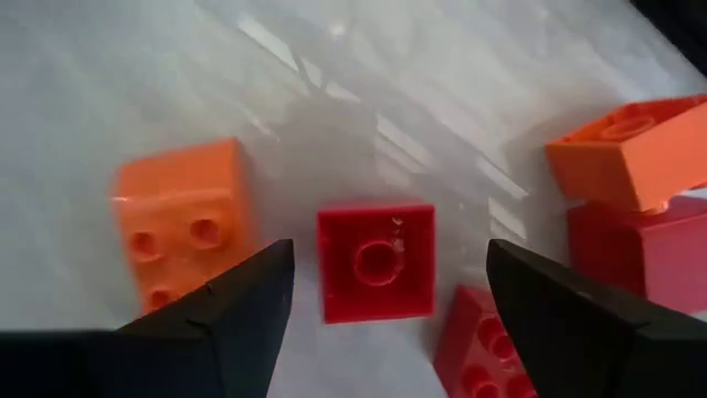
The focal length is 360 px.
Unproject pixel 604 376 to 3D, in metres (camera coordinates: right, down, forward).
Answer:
(0.044, 0.031, 0.063)

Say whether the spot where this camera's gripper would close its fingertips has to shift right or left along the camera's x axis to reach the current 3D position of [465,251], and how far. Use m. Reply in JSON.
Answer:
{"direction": "right", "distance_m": 0.028}

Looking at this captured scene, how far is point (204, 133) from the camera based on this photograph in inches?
4.39

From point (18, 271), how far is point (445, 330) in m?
0.14

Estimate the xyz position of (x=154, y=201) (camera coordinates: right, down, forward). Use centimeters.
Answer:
(-5.2, 0.1, 9.4)

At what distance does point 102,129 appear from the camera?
10.9 cm

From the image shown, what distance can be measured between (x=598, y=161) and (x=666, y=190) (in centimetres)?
1.7

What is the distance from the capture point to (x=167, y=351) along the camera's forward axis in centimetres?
4.8

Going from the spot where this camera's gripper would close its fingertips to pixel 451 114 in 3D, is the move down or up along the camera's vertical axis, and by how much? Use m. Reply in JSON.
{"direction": "up", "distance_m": 0.046}

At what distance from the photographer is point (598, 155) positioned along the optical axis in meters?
0.10

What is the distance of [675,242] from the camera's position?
0.310ft

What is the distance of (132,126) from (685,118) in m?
0.15

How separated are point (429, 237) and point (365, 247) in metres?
0.02

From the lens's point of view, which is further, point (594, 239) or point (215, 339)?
point (594, 239)

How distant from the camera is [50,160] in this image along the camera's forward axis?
109 millimetres

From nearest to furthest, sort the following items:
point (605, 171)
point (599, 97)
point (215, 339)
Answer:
point (215, 339) < point (605, 171) < point (599, 97)

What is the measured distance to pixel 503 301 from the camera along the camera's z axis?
9.7cm

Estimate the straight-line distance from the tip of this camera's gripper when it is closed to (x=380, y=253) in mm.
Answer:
9

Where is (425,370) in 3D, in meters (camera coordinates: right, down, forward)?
(0.026, 0.061, 0.127)

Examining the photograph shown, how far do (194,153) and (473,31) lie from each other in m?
0.09

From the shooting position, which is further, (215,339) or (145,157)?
(145,157)

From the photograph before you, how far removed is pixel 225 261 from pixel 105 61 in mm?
71

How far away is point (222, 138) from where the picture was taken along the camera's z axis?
11.2cm

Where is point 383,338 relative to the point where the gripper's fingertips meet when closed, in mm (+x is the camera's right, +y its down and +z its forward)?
(0, 30, 16)

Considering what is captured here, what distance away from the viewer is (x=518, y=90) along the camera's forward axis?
0.12m

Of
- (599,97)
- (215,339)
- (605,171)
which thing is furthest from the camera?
(599,97)
